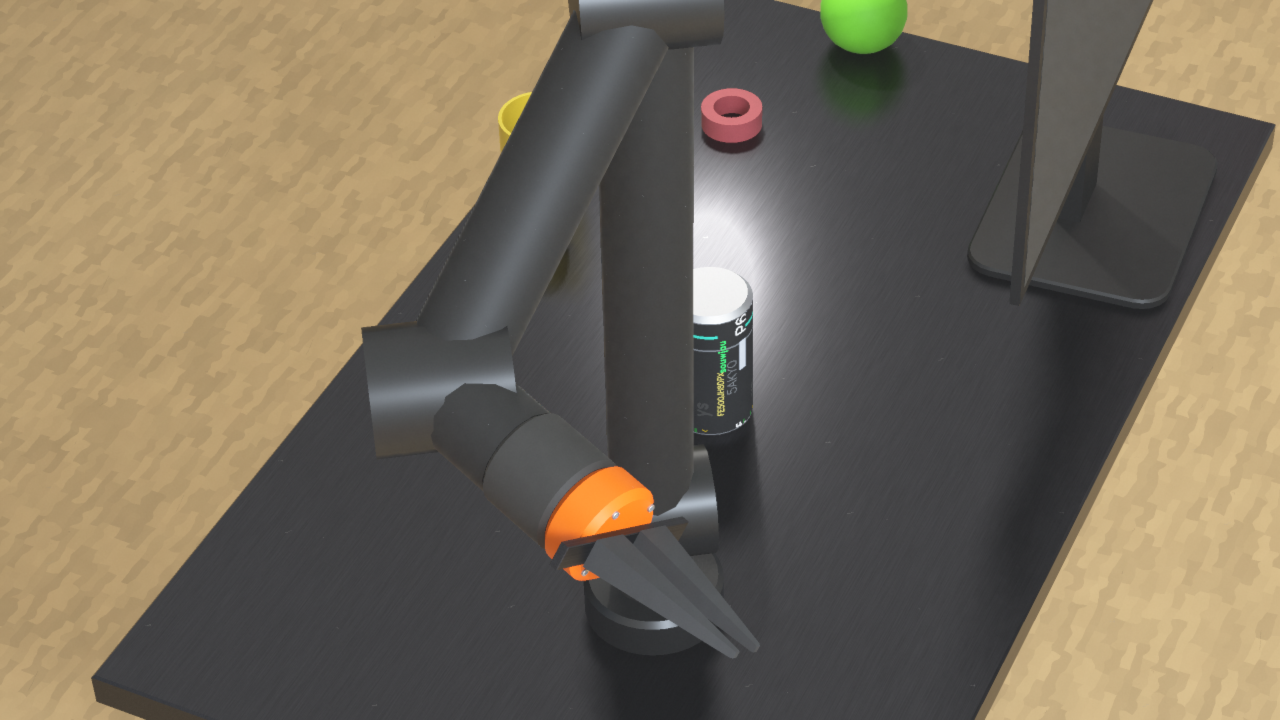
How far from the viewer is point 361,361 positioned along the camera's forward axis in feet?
7.626

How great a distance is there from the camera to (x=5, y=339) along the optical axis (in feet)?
11.253

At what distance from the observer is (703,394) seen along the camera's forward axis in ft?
7.272

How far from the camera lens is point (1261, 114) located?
3.693m

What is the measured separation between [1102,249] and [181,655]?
0.830 metres

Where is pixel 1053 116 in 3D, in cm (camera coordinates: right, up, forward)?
(30.3, 17.8, 212.0)

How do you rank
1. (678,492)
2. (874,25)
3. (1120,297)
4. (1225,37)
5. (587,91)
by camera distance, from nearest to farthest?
1. (587,91)
2. (678,492)
3. (1120,297)
4. (874,25)
5. (1225,37)

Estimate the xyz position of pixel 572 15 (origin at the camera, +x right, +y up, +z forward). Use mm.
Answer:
(-40, 202, 1697)

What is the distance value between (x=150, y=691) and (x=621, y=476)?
58.5 cm

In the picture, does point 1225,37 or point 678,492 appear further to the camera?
point 1225,37

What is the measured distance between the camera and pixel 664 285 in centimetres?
184.7

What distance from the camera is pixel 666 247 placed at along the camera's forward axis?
182.3 cm

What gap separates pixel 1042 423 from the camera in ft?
7.383

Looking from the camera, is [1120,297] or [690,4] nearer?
[690,4]

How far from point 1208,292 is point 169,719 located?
1.734m

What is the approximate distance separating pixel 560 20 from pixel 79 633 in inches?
47.52

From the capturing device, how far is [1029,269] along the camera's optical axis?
2.171 metres

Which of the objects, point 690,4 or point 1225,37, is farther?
point 1225,37

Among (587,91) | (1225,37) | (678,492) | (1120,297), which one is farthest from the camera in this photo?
(1225,37)

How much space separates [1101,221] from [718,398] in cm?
40.7

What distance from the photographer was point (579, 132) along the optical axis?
167.2 cm

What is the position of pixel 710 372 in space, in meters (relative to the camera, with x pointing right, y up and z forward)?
(0.054, -0.009, 2.201)

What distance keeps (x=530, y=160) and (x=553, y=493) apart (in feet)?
0.652
